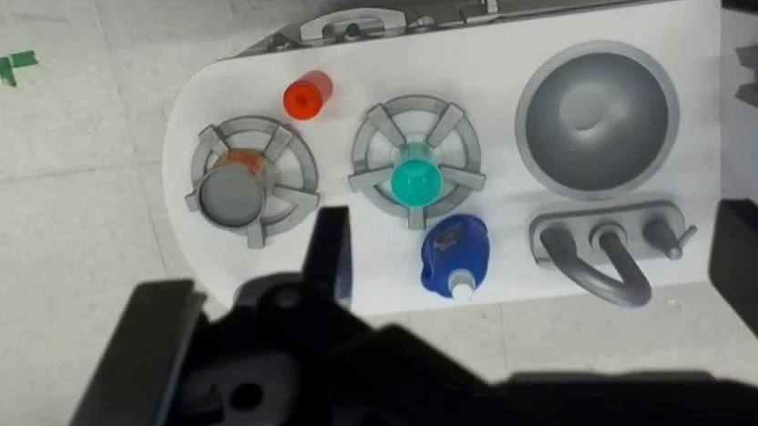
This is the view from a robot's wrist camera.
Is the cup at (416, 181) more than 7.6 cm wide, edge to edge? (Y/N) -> N
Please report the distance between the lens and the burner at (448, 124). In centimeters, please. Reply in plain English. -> The camera is 65.9 cm from the burner at (448, 124).
